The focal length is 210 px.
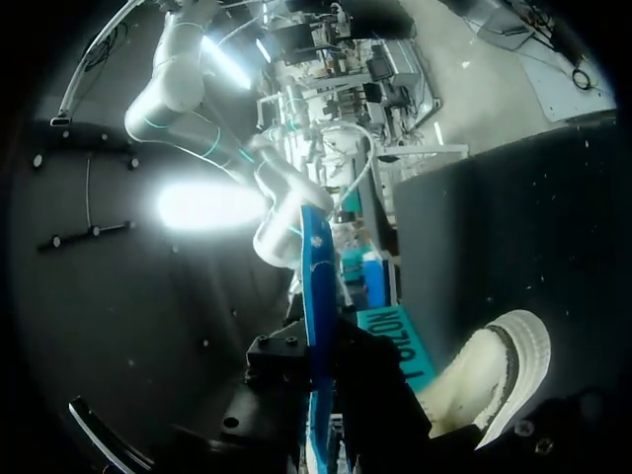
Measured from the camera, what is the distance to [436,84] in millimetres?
1048

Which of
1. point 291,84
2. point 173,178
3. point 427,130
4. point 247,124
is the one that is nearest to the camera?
point 291,84

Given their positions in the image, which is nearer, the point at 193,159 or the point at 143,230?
the point at 143,230

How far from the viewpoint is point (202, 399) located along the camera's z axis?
2213mm

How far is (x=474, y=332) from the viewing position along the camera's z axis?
191 mm

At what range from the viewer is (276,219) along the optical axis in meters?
0.367

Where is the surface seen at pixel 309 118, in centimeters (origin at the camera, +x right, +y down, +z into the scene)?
(-11.2, -110.2, 161.2)

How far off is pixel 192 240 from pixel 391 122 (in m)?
3.357

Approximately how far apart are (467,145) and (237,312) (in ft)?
13.732

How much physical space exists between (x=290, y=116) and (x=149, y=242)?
7.352 feet

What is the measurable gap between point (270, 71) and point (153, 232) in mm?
5644

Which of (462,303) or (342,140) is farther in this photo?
(342,140)

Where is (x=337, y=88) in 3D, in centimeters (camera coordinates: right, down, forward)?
(13.8, -143.1, 153.6)

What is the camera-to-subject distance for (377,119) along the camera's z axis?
248.0 cm

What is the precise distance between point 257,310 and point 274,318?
717 mm

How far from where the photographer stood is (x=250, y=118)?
4.494 m

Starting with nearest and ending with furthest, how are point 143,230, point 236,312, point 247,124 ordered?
point 143,230 < point 236,312 < point 247,124

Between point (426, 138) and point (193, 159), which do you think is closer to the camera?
point (426, 138)

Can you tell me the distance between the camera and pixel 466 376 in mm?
121

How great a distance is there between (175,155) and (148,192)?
0.745 metres

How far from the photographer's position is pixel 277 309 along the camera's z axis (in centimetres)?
521.7

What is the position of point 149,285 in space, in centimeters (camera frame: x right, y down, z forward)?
(-215.6, 52.8, 190.7)

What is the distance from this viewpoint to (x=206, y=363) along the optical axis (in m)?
2.562
